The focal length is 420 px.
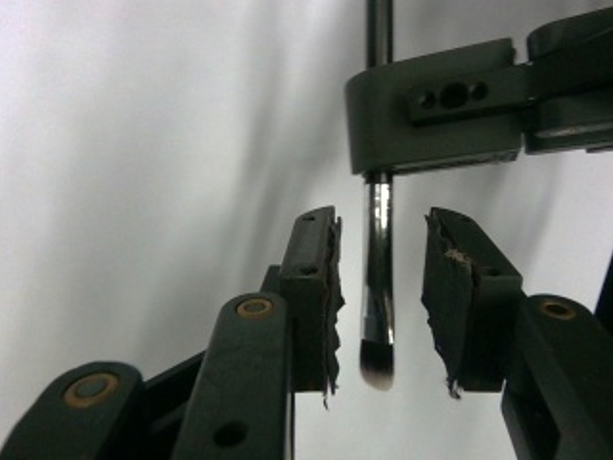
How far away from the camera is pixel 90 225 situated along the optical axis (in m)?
0.177

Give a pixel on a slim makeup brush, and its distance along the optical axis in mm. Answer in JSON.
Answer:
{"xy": [378, 288], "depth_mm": 106}

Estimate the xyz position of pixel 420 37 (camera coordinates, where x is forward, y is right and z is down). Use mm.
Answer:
(180, 51, -86)

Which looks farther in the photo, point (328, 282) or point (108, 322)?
point (108, 322)

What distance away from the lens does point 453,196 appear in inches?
7.31

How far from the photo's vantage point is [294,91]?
0.179 m

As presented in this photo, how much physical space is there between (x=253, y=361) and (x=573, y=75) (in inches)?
2.93

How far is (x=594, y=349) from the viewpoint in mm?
57

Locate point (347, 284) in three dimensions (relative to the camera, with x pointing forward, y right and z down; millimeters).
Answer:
(185, 19, 24)

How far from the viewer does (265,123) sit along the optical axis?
0.586ft

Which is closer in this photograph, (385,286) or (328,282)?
(328,282)

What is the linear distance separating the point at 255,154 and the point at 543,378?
144 millimetres

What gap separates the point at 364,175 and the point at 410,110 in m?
0.022

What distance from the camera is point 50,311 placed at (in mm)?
178

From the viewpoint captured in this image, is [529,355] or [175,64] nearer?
[529,355]

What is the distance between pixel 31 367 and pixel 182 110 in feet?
0.400

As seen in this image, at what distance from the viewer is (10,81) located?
172 mm

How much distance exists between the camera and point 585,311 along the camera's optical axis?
0.066m
